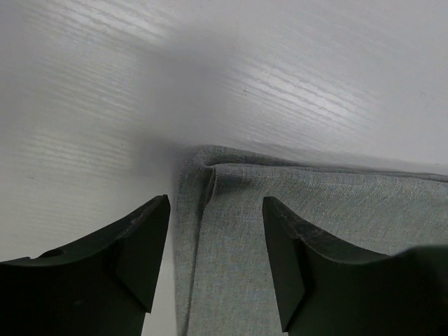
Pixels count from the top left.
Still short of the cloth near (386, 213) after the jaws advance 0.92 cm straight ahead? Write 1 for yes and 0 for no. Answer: 1
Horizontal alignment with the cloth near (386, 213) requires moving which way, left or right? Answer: That's right.
